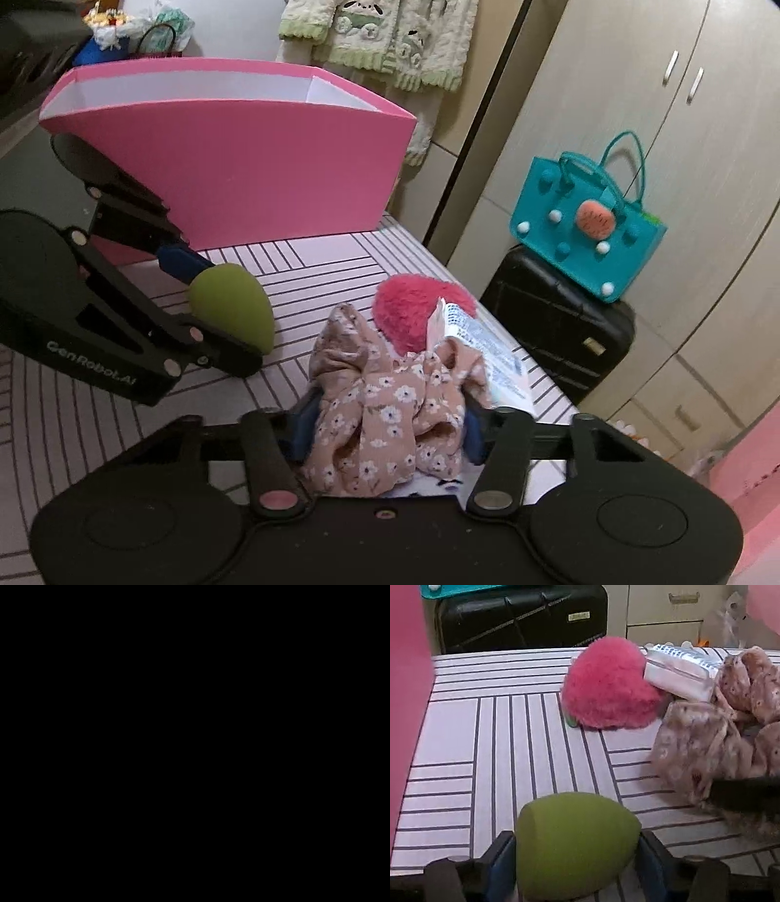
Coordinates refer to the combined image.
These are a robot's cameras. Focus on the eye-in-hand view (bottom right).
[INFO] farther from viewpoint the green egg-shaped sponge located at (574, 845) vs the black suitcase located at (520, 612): the black suitcase
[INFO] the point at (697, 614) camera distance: 115 centimeters
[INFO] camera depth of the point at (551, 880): 13 centimeters
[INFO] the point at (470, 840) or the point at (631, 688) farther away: the point at (631, 688)
